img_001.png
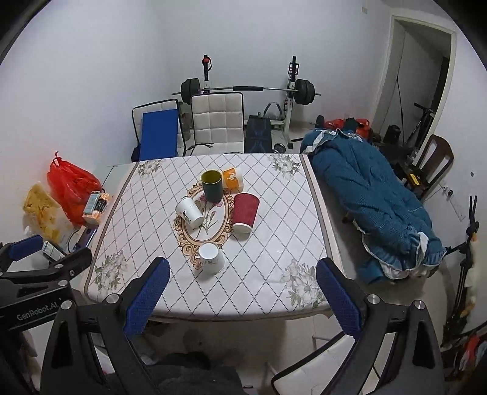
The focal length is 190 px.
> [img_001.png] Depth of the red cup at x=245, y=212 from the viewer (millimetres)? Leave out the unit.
572
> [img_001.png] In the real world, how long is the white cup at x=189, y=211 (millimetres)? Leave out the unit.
110
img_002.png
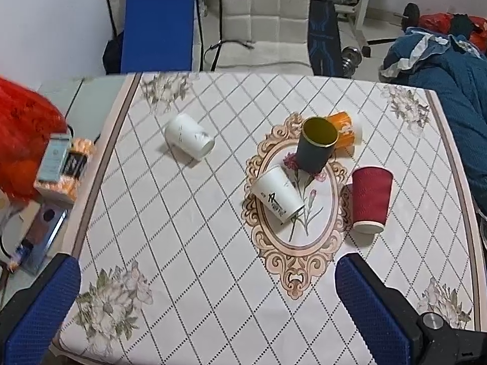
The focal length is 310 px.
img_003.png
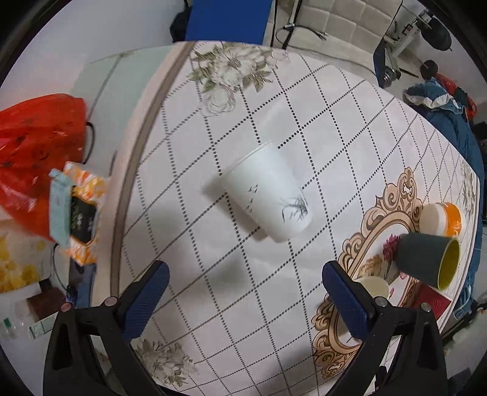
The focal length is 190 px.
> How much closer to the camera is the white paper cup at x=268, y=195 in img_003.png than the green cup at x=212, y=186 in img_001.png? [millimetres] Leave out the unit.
450
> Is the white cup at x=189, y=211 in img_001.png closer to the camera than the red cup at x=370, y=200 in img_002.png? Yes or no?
no
